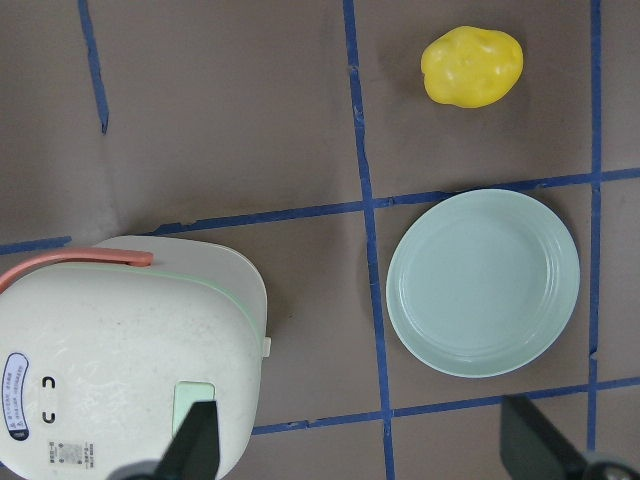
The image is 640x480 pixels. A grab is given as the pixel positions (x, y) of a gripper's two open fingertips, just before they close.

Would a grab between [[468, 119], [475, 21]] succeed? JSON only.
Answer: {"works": true}

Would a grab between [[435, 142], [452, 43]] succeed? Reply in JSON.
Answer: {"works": false, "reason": "finger_hits_object"}

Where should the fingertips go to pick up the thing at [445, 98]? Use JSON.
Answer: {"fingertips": [[458, 119], [474, 19]]}

